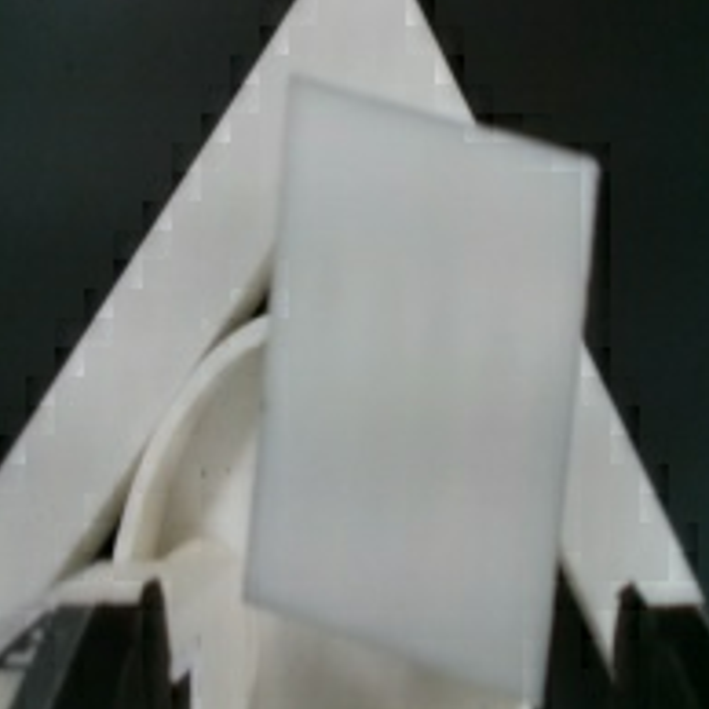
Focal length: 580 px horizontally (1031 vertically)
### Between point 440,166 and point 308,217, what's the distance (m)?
0.015m

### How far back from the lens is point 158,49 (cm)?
16.4cm

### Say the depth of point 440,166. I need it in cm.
6.5cm

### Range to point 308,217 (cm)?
6.6cm

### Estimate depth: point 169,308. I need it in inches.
5.4in

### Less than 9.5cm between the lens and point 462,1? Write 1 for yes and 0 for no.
0

